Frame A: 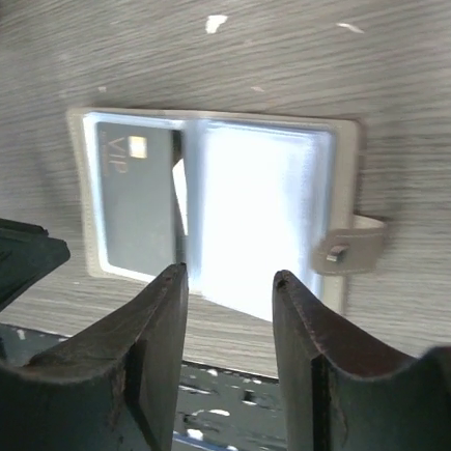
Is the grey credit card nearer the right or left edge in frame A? left
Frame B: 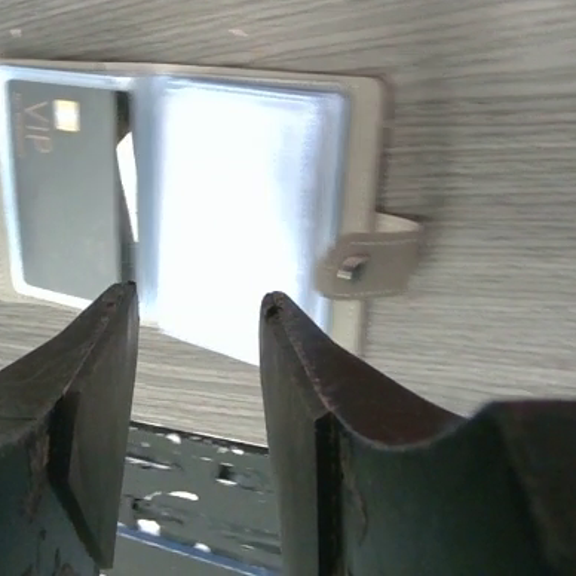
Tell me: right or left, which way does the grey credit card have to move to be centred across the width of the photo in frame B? right
